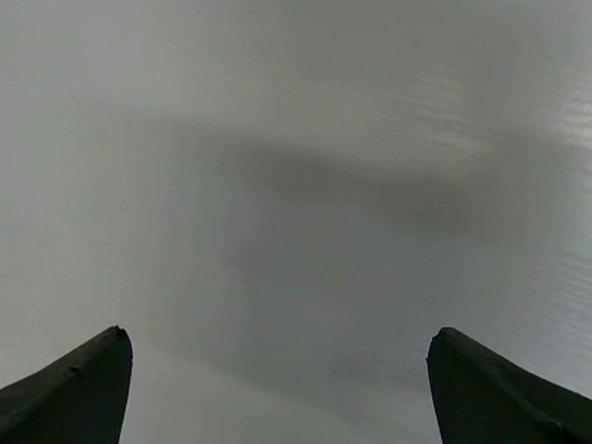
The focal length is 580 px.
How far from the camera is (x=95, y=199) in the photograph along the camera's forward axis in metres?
0.238

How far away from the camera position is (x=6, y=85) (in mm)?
242

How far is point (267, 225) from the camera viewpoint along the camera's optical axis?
21.5 cm

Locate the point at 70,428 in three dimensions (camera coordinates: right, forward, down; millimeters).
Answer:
(-41, 103, 38)

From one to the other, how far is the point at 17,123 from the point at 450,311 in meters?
0.190

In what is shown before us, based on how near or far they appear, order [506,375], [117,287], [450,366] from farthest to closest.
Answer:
[117,287] → [450,366] → [506,375]

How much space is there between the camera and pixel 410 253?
0.200 m

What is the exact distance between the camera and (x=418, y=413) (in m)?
0.209

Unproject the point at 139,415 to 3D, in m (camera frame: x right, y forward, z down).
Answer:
(-0.069, 0.252, 0.085)

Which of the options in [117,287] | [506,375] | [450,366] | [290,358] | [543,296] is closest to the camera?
[506,375]

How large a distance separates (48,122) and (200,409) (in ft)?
0.441

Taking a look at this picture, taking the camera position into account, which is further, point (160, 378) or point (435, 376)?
point (160, 378)

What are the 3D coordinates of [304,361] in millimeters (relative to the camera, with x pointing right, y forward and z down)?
(3, 220, 54)

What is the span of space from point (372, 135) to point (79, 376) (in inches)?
4.93

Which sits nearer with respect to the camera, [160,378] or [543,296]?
[543,296]

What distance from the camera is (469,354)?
0.392 ft

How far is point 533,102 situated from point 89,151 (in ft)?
0.542

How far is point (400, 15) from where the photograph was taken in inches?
7.38

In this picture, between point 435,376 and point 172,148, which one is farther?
point 172,148

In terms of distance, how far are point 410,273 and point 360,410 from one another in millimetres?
58

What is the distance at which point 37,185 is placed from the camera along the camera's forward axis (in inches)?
9.71

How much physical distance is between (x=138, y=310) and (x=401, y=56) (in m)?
0.143

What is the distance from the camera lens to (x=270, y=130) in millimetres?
208
